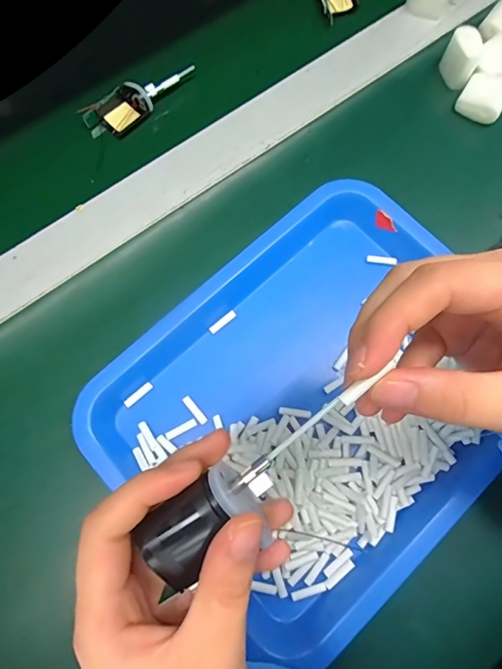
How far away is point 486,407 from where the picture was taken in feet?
0.47

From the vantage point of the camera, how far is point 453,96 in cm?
39.6

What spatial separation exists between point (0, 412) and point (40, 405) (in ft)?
0.09

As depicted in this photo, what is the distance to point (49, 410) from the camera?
1.075ft

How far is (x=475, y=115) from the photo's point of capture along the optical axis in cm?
38.2

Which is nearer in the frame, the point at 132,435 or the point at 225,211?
the point at 132,435

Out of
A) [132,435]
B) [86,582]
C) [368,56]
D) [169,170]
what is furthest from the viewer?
[368,56]

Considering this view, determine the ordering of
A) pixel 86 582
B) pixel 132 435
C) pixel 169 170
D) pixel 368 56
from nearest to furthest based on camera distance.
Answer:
1. pixel 86 582
2. pixel 132 435
3. pixel 169 170
4. pixel 368 56

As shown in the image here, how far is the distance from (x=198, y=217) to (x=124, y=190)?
0.211 ft

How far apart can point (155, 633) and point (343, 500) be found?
16.5 centimetres

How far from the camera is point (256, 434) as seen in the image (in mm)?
302

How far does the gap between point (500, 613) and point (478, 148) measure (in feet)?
1.20

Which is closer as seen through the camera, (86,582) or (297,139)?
(86,582)

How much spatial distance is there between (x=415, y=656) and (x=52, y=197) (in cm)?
43.2

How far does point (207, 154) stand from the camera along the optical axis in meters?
0.37

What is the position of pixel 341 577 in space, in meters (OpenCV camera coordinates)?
(0.059, 0.158, 0.283)

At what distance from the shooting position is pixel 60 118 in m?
0.41

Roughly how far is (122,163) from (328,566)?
36.5 centimetres

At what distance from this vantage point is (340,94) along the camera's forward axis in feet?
1.32

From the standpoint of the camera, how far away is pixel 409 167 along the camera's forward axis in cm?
38.3

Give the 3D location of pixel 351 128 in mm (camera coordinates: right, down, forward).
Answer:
(87, -179, 378)

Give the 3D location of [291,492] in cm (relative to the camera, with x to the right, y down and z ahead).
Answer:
(2.6, 10.3, 28.5)

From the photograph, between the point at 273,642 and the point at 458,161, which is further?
the point at 458,161
